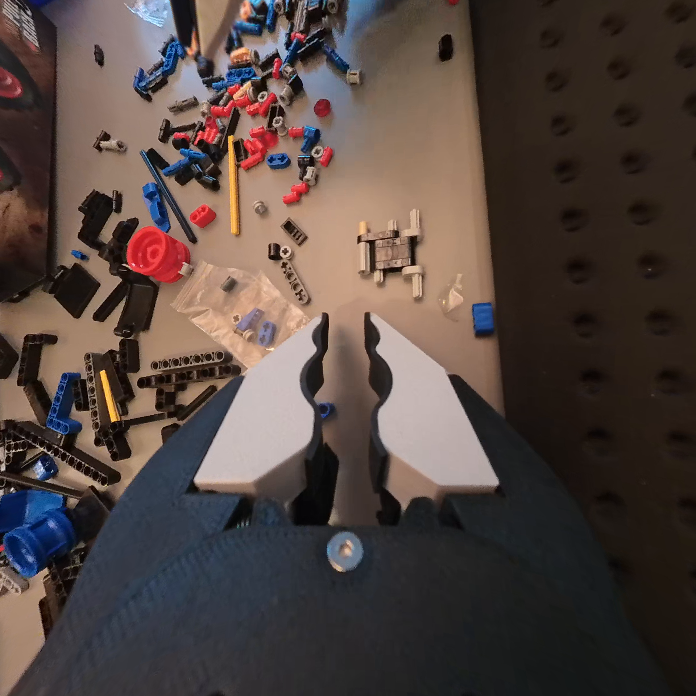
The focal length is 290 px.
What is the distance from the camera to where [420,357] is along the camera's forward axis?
0.102 m

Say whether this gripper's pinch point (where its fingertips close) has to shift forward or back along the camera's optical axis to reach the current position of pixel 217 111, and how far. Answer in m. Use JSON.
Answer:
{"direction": "forward", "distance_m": 0.053}

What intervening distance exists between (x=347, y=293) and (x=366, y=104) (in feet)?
0.387

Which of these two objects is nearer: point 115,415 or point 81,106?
point 115,415

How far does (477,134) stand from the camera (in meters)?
0.157

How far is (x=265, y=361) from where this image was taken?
0.331 ft

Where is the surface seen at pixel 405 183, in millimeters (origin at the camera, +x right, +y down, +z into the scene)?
(33, -93, 165)

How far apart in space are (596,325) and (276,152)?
0.203 meters

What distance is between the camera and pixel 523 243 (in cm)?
12.7

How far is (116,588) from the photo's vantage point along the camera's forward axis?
0.157 feet

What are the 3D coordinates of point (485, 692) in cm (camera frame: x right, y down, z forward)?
(1.7, 4.3, 3.6)

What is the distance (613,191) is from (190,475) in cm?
17.8

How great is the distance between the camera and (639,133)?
4.67 inches

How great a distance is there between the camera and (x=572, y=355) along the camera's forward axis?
0.115 meters

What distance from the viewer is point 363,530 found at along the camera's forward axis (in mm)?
52

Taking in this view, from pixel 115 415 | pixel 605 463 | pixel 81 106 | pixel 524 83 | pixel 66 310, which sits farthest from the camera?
pixel 81 106

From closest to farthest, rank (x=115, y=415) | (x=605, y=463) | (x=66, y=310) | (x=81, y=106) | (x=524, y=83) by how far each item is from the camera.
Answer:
(x=605, y=463) → (x=524, y=83) → (x=115, y=415) → (x=66, y=310) → (x=81, y=106)

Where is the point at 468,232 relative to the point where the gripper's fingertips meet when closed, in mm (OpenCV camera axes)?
(63, -45, 1)

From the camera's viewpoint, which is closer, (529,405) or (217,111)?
(529,405)

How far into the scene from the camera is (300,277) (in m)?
0.176

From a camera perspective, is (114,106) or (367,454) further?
(114,106)

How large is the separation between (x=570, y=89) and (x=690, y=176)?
0.198 ft

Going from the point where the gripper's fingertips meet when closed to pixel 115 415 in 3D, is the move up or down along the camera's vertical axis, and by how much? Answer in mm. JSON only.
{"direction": "down", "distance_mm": 60}

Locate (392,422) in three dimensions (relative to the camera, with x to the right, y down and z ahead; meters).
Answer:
(0.012, 0.020, 0.078)

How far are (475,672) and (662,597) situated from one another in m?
0.115

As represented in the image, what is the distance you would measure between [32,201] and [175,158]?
12.1cm

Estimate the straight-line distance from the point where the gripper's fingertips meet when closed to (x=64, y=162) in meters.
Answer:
0.296
